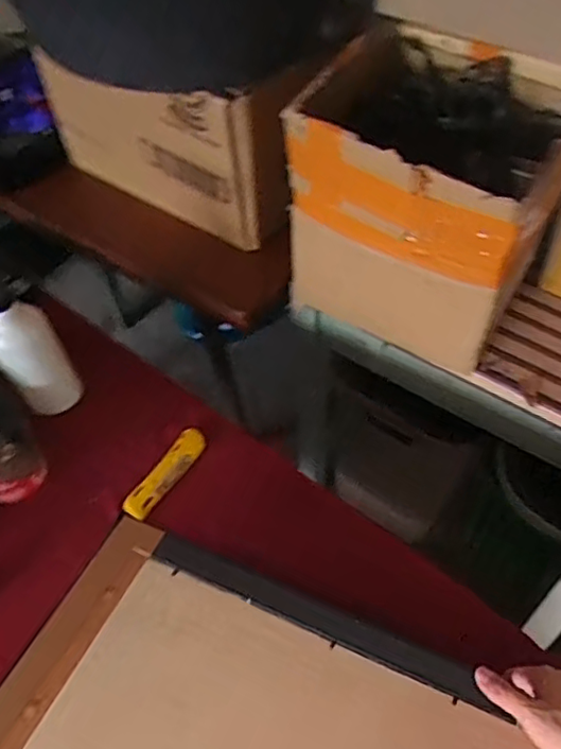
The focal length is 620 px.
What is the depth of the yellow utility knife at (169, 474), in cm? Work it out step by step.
Edges: (201, 432), (130, 516)
Real span across the view: about 13.4 cm
Apparent span = sqrt((201 - 130)^2 + (516 - 432)^2) = 110 px
Distance = focal length * real span / apparent span = 620 * 13.4 / 110 = 75.5 cm
